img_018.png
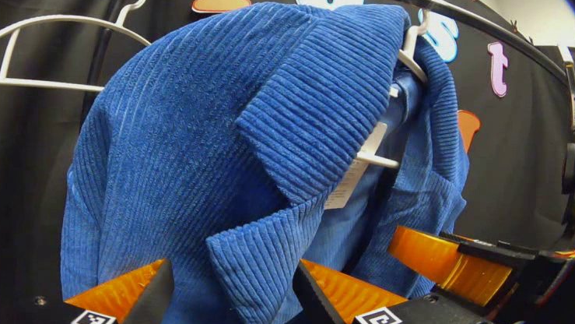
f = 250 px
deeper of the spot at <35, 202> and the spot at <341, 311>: spot at <35, 202>
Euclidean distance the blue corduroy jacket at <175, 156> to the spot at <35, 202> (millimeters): 745
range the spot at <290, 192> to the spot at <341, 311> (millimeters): 66
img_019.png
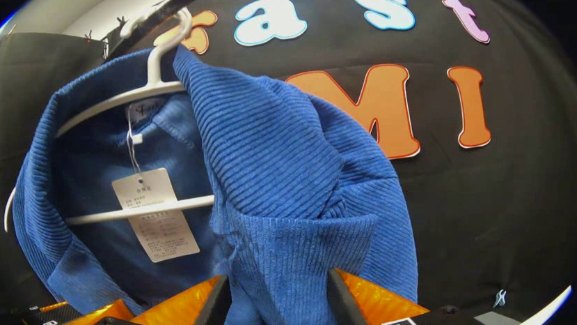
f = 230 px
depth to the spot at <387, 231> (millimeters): 160
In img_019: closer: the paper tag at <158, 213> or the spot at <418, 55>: paper tag at <158, 213>
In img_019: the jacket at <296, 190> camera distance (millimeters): 132
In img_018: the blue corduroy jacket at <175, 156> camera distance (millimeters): 99
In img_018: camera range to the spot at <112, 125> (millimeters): 85
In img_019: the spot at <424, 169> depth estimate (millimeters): 627
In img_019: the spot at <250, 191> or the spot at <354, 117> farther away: spot at <354, 117>
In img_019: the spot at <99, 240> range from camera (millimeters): 134
